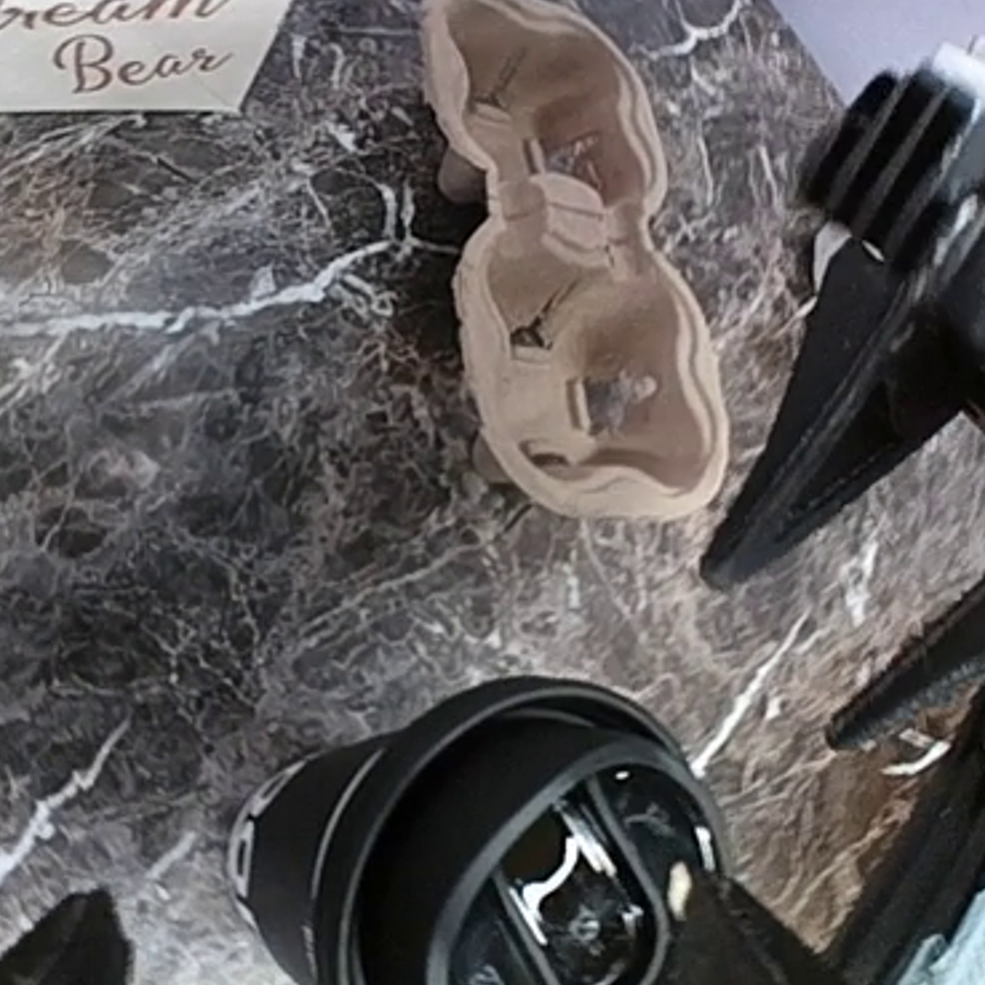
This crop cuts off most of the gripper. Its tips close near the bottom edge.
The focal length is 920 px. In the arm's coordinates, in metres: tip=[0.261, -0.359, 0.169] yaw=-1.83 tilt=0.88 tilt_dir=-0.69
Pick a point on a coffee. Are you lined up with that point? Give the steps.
Coffee: pixel (484, 906)
Going straight down, the gripper lands at: (139, 843)
Gap right in the picture ≈ 0.032 m
Gap up in the picture ≈ -0.002 m
Picture right, in the arm's axes = (cos(yaw), sin(yaw)) = (cos(-1.83), sin(-1.83)) = (-0.256, -0.967)
Picture up, in the arm's axes = (-sin(yaw), cos(yaw)) = (0.967, -0.256)
Move = gap right × picture right + gap up × picture up = 0.032 × (-0.256, -0.967) + (-0.002) × (0.967, -0.256) = (-0.010, -0.030) m
Target = tip + move = (0.261, -0.359) + (-0.010, -0.030) = (0.251, -0.389) m
Distance to move = √((-0.010)² + (-0.030)²) = 0.032 m
Lined up (within 0.02 m)? 0.032 ≥ 0.02, so no
